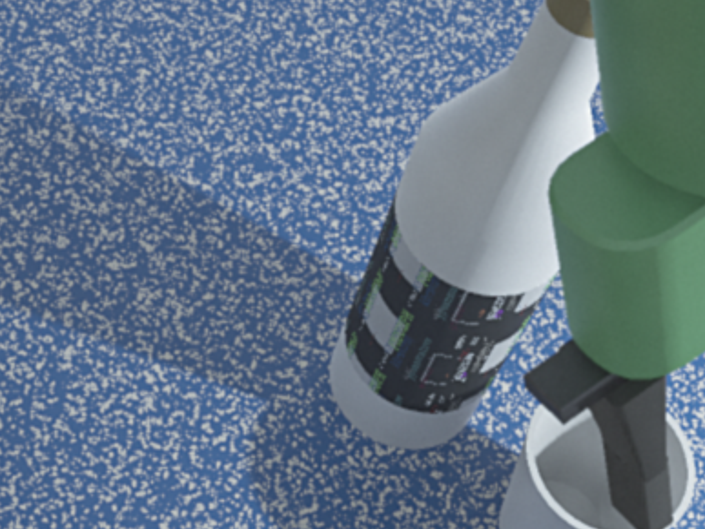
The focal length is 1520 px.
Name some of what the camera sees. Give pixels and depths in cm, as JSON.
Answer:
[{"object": "bottle", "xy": [469, 234], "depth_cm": 58.4}]

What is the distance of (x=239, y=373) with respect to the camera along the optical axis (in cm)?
74.3

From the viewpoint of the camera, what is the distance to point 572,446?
71.8cm

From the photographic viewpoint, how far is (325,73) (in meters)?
0.851

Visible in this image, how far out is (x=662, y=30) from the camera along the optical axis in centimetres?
27.1

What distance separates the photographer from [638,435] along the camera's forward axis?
351 mm

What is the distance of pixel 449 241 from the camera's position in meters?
0.594

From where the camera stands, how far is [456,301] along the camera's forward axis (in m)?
0.622

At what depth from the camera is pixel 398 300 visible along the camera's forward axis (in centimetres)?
64.5
